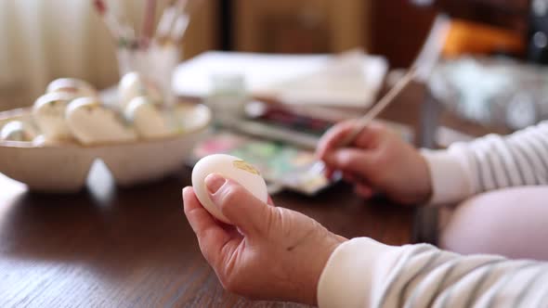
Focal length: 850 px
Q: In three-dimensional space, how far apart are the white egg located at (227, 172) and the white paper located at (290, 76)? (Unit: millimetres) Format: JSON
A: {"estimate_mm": 723}
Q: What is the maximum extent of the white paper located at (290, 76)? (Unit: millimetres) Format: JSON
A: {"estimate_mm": 332}
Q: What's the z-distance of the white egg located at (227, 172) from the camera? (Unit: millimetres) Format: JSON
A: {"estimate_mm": 651}
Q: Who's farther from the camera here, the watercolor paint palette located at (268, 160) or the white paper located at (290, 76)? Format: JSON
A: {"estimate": "white paper"}
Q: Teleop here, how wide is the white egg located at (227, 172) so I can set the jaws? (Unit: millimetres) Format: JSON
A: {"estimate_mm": 51}
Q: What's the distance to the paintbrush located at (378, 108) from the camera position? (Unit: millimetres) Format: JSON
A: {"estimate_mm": 821}
